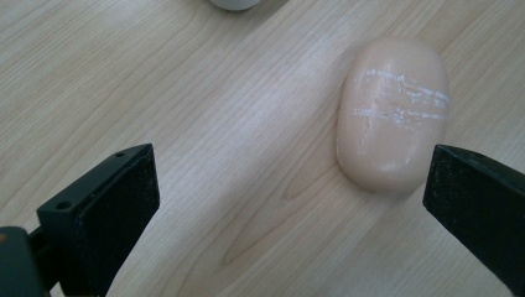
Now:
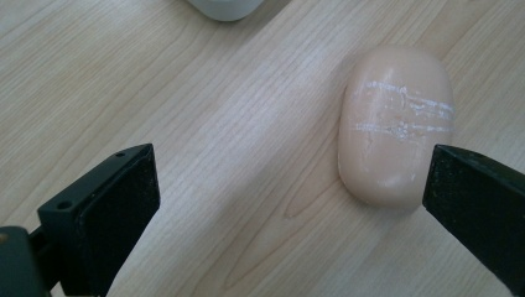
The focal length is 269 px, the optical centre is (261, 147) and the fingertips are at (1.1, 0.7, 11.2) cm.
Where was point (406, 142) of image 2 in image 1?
[402, 128]
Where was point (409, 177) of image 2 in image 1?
[404, 161]
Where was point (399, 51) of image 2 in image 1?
[398, 42]
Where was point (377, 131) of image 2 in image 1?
[375, 117]
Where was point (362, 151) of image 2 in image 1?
[359, 135]
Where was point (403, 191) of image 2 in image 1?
[398, 174]
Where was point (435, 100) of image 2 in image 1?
[431, 89]
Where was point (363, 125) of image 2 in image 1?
[361, 110]
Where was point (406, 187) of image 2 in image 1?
[401, 171]
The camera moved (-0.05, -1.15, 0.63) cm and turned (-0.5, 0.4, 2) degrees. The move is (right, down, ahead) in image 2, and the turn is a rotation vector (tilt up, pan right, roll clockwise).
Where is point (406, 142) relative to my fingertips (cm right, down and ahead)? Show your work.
Same point in image 1: (402, 128)
Lens distortion: small
Corrected for the turn = (402, 128) rotated by (0.5, -0.4, -2) degrees = (399, 121)
Disparity in y = 121 - 142 = -21 px
Pixels from centre = 121 - 147 = -26 px
Depth = (focal length * move down - pixels from centre * move ahead) / disparity = (269 * (-1.15) - (-26) * 0.63) / (-21) = (-309.35 - (-16.38)) / (-21) = -292.97 / (-21) = 14.0 cm
Right of the camera = (x - centre x) * depth / focal length = (406 - 261) * 14.0 / 269 = 7.5 cm
Down from the camera = (y - centre y) * depth / focal length = (142 - 147) * 14.0 / 269 = -0.3 cm
From the fingertips = (right, down, depth) - fingertips = (7.5, -0.3, 14.0) - (1.1, 0.7, 11.2) = (6.4, -1.0, 2.8) cm
If I closed now, would that point be between the fingertips? no
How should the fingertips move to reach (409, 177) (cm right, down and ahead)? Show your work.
Same point in image 1: (404, 161)
Lens distortion: small
Corrected for the turn = (404, 161) rotated by (0.5, -0.4, -2) degrees = (402, 154)
Disparity in y = 154 - 177 = -23 px
Pixels from centre = 154 - 147 = 7 px
Depth = (focal length * move down - pixels from centre * move ahead) / disparity = (269 * (-1.15) - 7 * 0.63) / (-23) = (-309.35 - 4.41) / (-23) = -313.76 / (-23) = 13.6 cm
Right of the camera = (x - centre x) * depth / focal length = (409 - 261) * 13.6 / 269 = 7.5 cm
Down from the camera = (y - centre y) * depth / focal length = (177 - 147) * 13.6 / 269 = 1.5 cm
From the fingertips = (right, down, depth) - fingertips = (7.5, 1.5, 13.6) - (1.1, 0.7, 11.2) = (6.4, 0.8, 2.4) cm
If I closed now, would that point be between the fingertips? no
